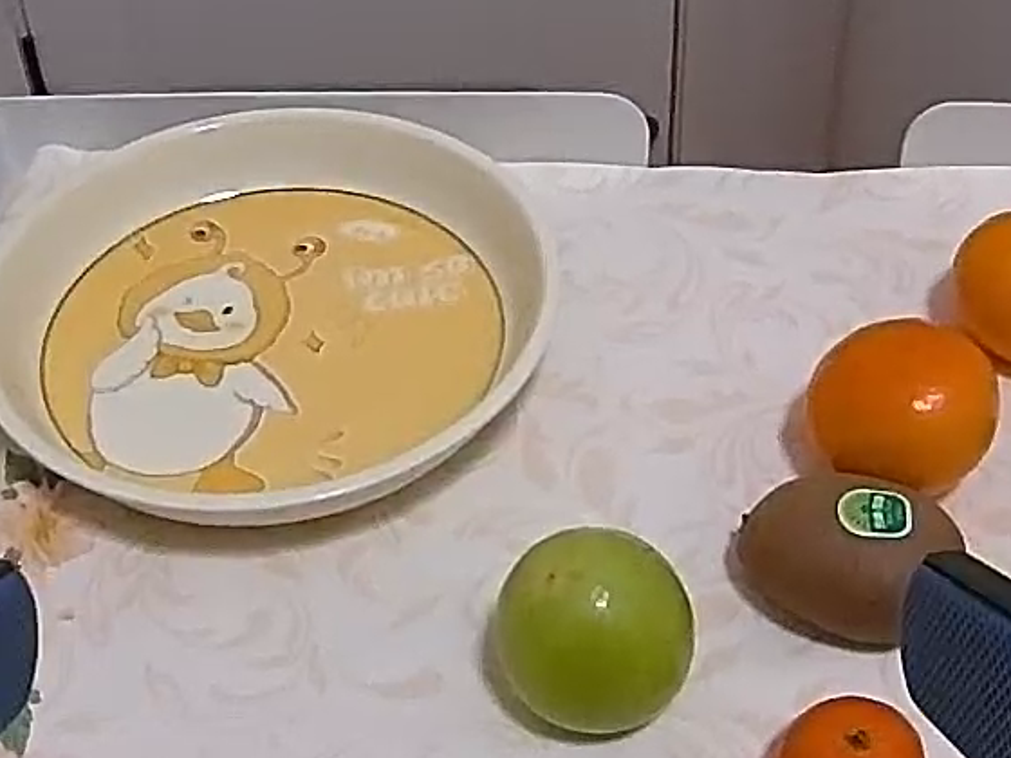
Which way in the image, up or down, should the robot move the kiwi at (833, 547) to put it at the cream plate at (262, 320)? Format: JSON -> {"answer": "up"}
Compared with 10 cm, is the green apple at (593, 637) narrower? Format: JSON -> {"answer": true}
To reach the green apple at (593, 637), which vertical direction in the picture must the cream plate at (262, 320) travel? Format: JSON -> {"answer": "down"}
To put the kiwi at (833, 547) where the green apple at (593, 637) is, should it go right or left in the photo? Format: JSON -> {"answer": "left"}
